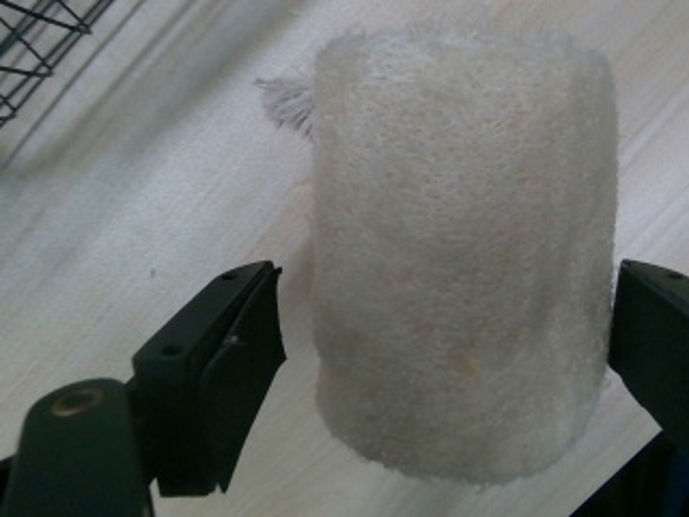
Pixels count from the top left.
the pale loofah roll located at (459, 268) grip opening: 4.7 cm
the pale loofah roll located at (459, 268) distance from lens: 6.5 cm
